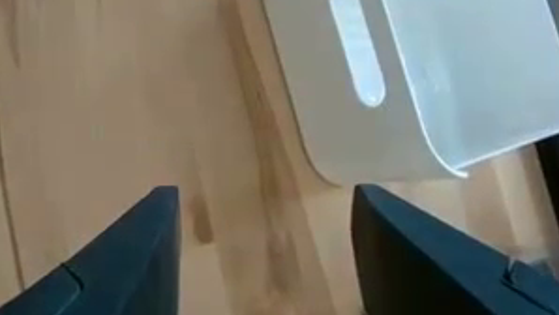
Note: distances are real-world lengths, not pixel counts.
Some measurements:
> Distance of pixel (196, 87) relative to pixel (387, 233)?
Looks like 20.2cm.
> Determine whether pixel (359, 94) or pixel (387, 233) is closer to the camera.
It looks like pixel (387, 233) is nearer.
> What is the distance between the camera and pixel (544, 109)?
Looks like 38.8cm.
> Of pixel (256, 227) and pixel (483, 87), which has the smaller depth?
Pixel (256, 227) is closer to the camera.
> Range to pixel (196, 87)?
28.6cm, roughly.
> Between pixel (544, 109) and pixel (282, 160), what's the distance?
It's about 18.1cm.
